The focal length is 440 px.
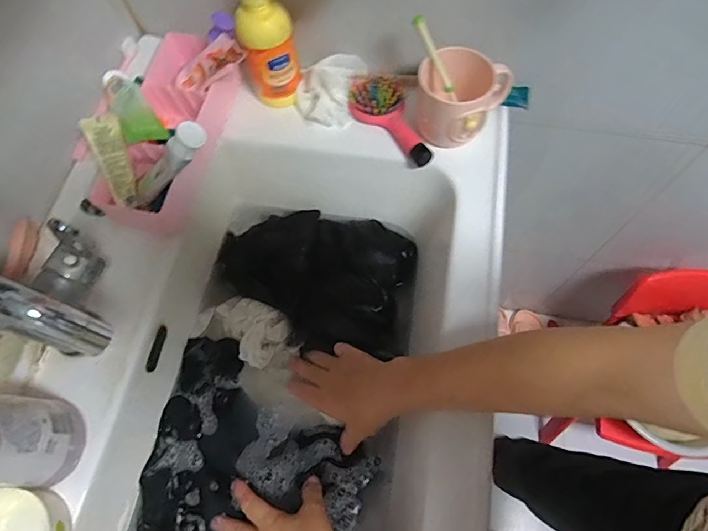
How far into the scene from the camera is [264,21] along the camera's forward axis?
49.2cm

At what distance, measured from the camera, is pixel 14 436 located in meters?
0.366

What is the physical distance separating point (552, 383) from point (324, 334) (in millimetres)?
279

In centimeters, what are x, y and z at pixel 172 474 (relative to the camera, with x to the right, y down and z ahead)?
(-20.2, 23.4, 50.8)

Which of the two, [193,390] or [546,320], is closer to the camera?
[193,390]

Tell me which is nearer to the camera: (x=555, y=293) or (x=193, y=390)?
(x=193, y=390)

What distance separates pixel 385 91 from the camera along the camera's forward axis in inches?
21.55

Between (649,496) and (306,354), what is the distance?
1.600 ft

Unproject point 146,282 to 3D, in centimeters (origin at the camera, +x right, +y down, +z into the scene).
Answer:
(-23.2, 1.9, 51.5)

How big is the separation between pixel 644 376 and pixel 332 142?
42.8 cm

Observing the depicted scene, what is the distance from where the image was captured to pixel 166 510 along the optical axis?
0.495 meters

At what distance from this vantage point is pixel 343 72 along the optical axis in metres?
0.570

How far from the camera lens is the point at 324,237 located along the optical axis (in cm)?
57.6

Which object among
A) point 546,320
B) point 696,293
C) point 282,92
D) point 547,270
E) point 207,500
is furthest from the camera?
point 546,320

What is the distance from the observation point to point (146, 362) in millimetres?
497

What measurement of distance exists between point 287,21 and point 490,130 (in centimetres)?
27.5

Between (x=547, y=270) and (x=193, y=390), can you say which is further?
(x=547, y=270)

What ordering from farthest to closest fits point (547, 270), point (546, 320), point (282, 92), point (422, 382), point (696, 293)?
point (546, 320) → point (547, 270) → point (696, 293) → point (282, 92) → point (422, 382)

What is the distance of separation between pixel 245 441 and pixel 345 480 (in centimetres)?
12.5

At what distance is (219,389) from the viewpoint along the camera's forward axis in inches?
21.35

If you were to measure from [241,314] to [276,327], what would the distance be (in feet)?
0.160

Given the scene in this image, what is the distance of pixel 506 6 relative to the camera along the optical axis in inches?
19.38

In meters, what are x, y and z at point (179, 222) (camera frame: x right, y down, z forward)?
(-0.202, -0.050, 0.531)
